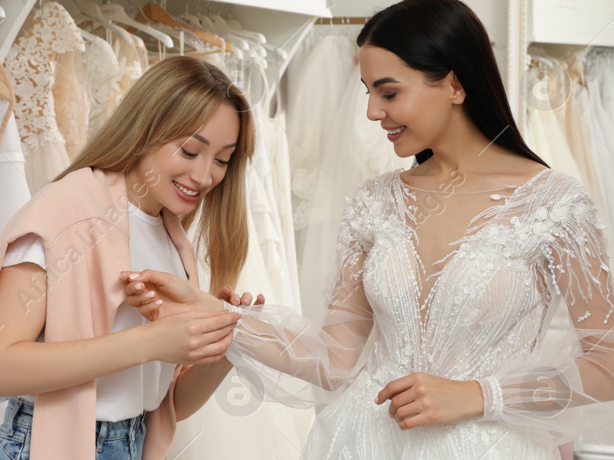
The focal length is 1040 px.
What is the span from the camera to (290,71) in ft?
13.7

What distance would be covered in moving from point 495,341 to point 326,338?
296mm

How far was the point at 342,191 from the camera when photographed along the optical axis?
381 cm

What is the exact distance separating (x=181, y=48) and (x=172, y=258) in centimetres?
143

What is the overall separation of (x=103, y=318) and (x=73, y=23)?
45.2 inches

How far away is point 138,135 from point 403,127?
0.43 meters

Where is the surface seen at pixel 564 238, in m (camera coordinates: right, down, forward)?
(0.41, 0.01, 1.63)

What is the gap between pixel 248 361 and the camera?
66.9 inches

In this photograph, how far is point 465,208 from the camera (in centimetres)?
172

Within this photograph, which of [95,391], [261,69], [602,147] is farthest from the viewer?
[602,147]

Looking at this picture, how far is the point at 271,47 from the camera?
3.43 m

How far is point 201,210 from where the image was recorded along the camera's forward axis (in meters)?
1.86

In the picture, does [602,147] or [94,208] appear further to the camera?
[602,147]

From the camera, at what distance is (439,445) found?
1.60 meters

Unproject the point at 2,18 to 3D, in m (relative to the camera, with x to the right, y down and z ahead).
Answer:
(-0.65, -0.45, 2.29)

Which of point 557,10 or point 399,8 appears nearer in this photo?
point 399,8

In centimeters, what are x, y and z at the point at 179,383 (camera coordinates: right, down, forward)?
(-21, 26, 177)

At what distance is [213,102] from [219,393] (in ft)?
2.99

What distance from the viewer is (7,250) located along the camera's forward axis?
1502 mm

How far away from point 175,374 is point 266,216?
1.36 meters

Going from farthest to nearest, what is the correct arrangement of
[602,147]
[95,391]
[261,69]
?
1. [602,147]
2. [261,69]
3. [95,391]

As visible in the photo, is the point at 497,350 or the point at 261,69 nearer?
the point at 497,350

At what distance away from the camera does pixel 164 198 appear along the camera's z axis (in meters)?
1.65
